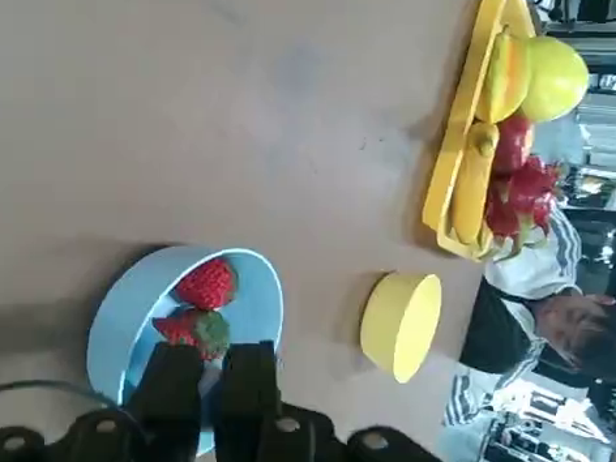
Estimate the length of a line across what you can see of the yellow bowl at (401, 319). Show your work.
Actual size ≈ 9.9 cm
Edge pixels: (385, 368), (413, 275)
Size in the image = √((413 − 385)² + (368 − 275)²) = 97 px
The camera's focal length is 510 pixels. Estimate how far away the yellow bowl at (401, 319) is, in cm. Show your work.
Distance = focal length × actual size / size in the image = 510 × 9.9 / 97 = 52.1 cm
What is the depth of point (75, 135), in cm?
23.2
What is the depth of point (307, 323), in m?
0.440
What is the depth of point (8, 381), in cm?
23.2
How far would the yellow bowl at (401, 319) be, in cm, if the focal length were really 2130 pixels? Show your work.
Distance = focal length × actual size / size in the image = 2130 × 9.9 / 97 = 217.4 cm
